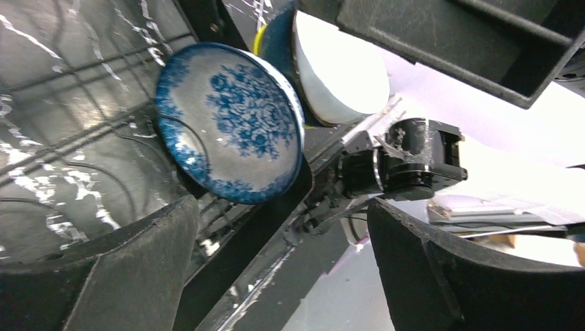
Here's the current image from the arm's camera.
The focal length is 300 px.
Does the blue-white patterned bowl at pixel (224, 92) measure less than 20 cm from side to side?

yes

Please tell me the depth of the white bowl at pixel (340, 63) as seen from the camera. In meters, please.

Roughly 0.251 m.

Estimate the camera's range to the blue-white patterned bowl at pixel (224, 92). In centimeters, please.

It's roughly 22.3 cm from the lens.

